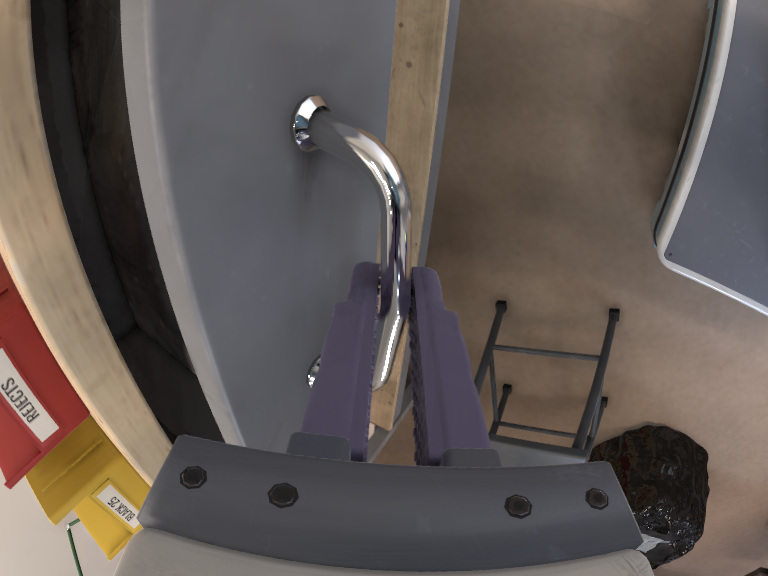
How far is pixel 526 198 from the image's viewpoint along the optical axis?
33.83 inches

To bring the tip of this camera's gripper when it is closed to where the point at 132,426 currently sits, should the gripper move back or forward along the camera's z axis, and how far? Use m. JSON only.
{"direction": "forward", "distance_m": 0.056}

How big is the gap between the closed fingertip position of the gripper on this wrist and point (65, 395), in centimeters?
32.5

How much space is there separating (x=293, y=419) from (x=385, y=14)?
0.203 metres

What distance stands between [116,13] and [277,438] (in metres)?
0.367

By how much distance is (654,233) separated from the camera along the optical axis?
1.952 ft

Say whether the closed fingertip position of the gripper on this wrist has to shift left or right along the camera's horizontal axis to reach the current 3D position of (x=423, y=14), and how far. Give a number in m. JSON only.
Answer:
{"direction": "right", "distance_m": 0.061}

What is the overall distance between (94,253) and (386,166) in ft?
1.687

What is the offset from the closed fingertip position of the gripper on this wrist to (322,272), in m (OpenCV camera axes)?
(-0.032, -0.004, 0.006)

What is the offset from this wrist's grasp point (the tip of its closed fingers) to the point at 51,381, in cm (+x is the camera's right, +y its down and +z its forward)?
(-29.5, 8.4, 7.8)

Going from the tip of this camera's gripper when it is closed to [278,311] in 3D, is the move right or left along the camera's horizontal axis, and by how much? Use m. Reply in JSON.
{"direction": "left", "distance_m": 0.047}

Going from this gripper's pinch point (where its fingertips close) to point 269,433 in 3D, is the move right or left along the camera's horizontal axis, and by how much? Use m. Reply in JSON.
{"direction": "left", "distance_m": 0.062}

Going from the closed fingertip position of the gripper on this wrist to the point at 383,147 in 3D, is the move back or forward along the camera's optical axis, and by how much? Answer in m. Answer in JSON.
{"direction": "back", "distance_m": 0.049}

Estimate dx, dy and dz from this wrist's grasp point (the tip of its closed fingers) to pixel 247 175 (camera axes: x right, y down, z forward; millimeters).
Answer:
(-47, -32, -55)

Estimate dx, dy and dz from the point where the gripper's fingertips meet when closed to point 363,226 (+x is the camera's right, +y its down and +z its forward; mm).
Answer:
(-15, -28, 24)

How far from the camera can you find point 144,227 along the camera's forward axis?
14.04 inches

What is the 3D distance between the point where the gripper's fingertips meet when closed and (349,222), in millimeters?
36

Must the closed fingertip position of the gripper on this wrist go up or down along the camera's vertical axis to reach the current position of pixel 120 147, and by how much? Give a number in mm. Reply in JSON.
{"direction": "up", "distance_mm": 139}

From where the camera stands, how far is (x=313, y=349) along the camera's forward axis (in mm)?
192

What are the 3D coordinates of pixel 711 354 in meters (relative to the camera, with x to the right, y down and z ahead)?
(0.856, 0.174, 0.755)
